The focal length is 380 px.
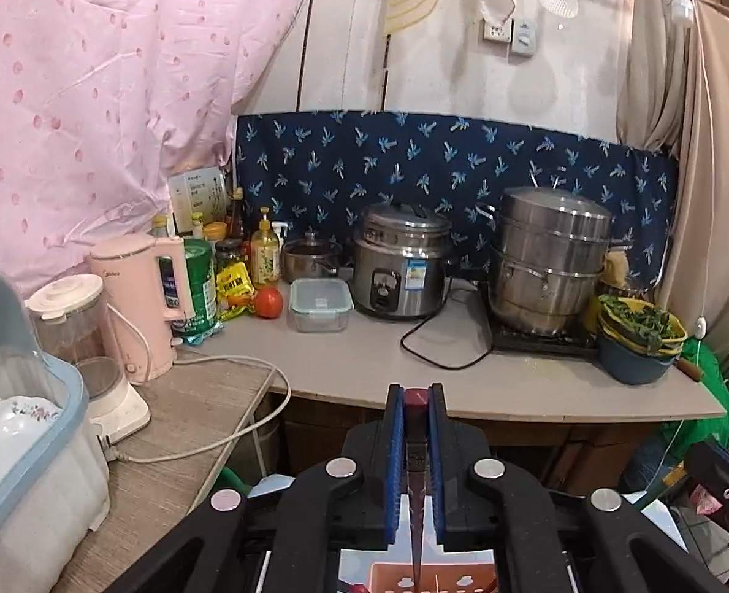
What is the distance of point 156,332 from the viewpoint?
619 millimetres

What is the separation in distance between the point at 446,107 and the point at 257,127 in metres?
0.607

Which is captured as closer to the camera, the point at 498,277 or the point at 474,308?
the point at 498,277

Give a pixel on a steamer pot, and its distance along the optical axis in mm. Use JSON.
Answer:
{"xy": [554, 259], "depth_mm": 737}

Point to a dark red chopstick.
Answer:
(416, 487)

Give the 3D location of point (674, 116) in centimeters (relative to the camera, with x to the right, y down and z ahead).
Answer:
(96.1, -58.5, 79.1)

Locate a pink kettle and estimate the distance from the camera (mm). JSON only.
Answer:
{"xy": [138, 297], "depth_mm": 571}

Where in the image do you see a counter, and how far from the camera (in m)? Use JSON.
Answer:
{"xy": [476, 382], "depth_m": 0.728}

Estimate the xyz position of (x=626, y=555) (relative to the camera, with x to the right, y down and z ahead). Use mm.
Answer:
(45, 48, 44)

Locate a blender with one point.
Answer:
(89, 352)

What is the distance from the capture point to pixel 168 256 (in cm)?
59.8

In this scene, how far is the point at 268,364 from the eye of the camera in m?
0.725

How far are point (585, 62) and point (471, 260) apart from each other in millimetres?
814

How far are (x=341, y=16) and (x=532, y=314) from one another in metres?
1.099

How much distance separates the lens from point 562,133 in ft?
3.065

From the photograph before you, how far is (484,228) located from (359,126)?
19.44 inches

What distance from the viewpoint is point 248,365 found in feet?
2.291

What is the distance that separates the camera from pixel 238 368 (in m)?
0.690

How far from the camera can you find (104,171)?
0.599 metres

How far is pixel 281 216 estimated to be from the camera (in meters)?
1.225

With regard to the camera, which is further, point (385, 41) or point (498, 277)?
point (385, 41)

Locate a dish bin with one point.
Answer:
(3, 449)
